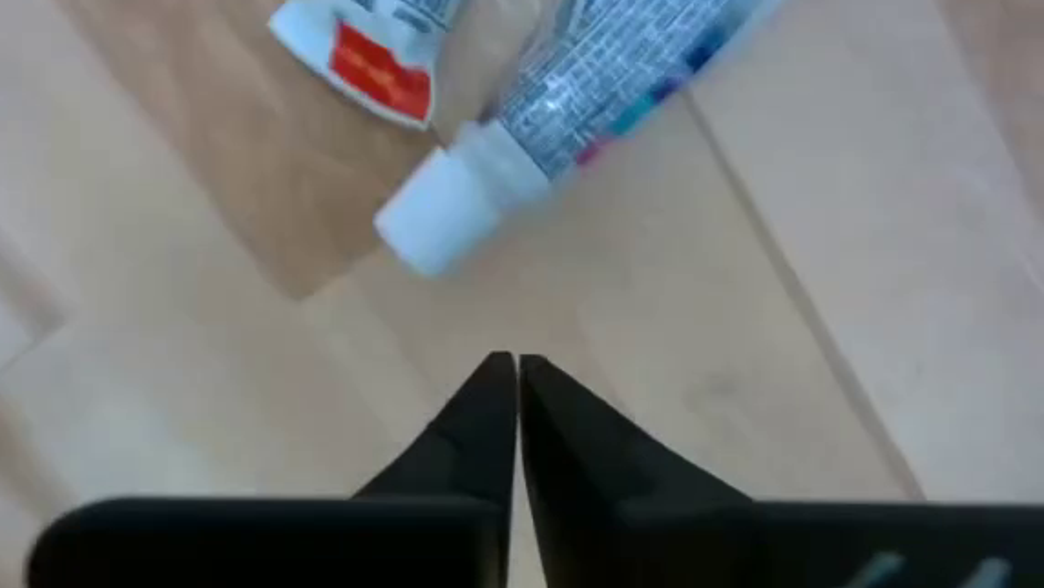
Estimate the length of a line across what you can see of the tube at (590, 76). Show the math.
Real size ≈ 2.3 cm
Edges: (547, 26), (634, 127)
Size in the image = √((634 − 547)² + (127 − 26)²) = 133 px
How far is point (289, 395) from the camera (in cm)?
13.2
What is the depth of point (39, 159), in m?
0.12
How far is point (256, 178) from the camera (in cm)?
12.0
